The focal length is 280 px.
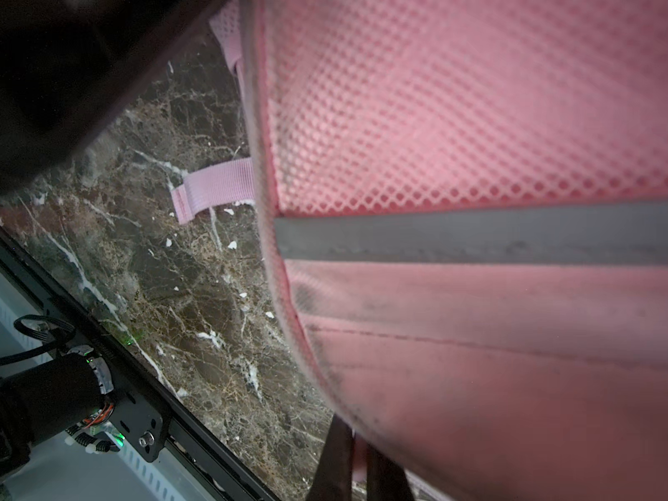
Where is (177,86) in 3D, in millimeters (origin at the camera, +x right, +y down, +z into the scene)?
(-111, -110, 215)

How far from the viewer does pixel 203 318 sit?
0.790 feet

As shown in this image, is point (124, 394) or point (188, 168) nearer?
point (188, 168)

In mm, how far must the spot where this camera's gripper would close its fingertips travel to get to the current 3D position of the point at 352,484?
31

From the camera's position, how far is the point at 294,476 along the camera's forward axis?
0.221 meters

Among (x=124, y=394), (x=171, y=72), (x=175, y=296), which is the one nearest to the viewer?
(x=171, y=72)

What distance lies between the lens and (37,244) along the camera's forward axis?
1.134 ft

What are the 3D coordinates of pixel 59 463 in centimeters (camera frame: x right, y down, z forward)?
(-38.1, 27.8, 41.3)

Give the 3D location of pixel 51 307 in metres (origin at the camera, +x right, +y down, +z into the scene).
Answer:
(-0.310, 0.059, 0.334)

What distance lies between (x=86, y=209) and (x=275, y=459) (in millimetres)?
280

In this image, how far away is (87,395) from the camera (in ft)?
0.928

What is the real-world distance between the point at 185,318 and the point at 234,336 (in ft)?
0.180

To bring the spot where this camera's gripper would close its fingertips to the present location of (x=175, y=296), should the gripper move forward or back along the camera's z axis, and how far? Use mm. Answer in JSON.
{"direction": "forward", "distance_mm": 160}

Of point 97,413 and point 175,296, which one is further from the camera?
point 97,413

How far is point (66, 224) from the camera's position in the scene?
312 millimetres

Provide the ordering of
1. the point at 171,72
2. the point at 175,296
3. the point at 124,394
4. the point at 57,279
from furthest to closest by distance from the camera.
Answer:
the point at 57,279 → the point at 124,394 → the point at 175,296 → the point at 171,72

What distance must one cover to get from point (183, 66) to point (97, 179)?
14.3cm

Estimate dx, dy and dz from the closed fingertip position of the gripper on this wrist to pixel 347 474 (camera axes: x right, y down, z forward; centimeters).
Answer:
(-0.3, -0.7, -3.2)

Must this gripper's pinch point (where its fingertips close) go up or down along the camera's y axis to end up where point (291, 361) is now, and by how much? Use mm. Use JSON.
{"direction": "down", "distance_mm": 23}

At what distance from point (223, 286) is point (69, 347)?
23.9cm

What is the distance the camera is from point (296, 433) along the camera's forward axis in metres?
0.213

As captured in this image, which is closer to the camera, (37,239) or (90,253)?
(90,253)

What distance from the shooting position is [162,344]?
272 millimetres

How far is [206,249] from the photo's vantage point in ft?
0.744

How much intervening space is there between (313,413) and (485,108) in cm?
21.1

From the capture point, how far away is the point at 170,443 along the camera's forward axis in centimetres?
29.1

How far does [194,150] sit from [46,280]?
11.01 inches
